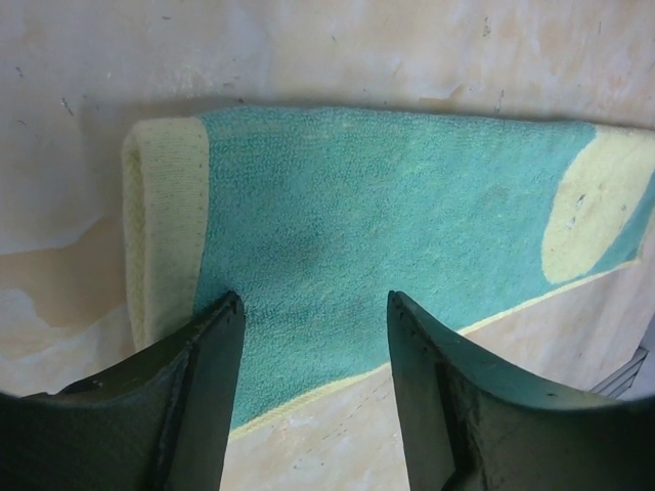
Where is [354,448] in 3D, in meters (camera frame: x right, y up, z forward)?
(0.015, -0.113, 0.245)

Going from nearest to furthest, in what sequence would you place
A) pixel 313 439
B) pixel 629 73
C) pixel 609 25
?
pixel 313 439 < pixel 609 25 < pixel 629 73

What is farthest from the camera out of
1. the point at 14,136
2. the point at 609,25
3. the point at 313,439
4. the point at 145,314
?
the point at 609,25

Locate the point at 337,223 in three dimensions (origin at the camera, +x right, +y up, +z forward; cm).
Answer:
(0.3, 0.8, 15.8)

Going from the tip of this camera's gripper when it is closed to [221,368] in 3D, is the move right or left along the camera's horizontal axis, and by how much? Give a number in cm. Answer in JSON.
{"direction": "left", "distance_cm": 2.3}

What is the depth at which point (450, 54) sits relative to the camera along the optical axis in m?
0.174

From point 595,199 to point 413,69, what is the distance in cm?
21.5

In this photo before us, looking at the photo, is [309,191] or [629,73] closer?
[309,191]

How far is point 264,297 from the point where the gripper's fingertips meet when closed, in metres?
0.017

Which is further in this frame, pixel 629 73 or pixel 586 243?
pixel 586 243

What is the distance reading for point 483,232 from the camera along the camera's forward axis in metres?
0.228

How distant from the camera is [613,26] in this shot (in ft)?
0.823

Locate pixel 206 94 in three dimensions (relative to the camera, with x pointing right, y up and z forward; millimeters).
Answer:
(-33, 41, 118)

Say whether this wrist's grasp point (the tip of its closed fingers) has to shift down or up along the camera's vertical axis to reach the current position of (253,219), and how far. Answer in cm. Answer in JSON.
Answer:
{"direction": "up", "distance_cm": 2.7}

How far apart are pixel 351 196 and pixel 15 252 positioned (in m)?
0.101

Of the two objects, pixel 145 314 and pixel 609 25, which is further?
pixel 609 25

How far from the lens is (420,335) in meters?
0.105

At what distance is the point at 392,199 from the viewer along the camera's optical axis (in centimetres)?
17.2

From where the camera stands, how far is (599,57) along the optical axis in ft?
0.830

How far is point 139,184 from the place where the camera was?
4.40 inches

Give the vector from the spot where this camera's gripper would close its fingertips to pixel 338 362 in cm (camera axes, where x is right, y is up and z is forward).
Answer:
(0.9, -3.1, 4.2)

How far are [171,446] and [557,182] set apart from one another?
0.255m

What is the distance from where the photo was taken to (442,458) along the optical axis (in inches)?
3.43

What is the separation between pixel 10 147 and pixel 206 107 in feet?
0.156

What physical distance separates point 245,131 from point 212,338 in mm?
56

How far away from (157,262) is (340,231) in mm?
67

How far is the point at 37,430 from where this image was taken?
0.043 m
